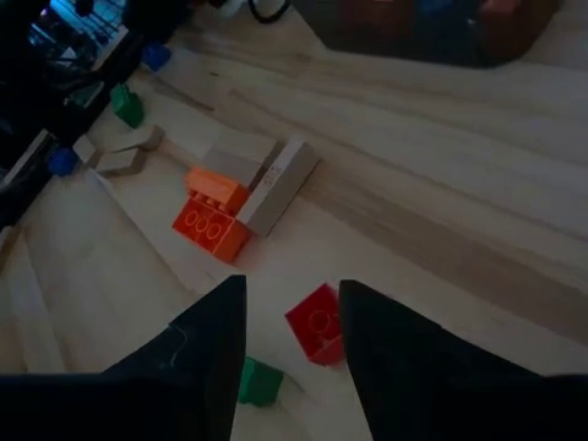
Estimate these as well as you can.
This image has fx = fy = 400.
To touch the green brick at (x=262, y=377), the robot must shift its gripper 0.9 centimeters to the left, 10.7 centimeters down and 8.5 centimeters forward.
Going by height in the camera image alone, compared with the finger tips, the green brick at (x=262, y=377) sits lower.
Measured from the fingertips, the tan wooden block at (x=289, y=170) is 19.1 centimeters away.
